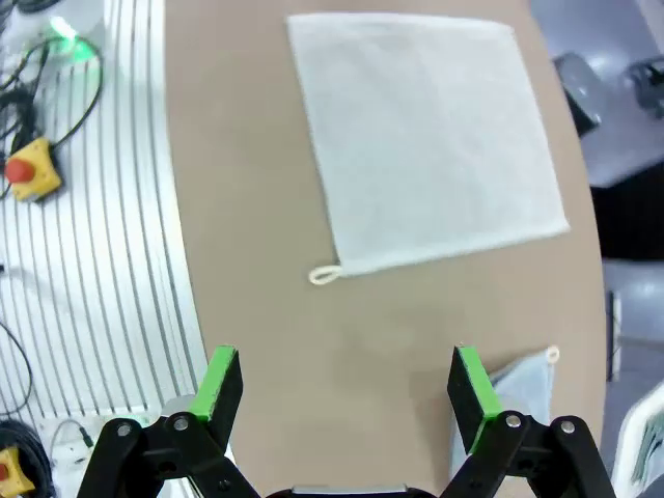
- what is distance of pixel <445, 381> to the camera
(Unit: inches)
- Maybe 17.3 inches.
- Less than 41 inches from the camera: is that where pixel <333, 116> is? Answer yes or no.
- yes
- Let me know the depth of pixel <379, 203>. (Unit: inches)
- Approximately 17.0 inches.
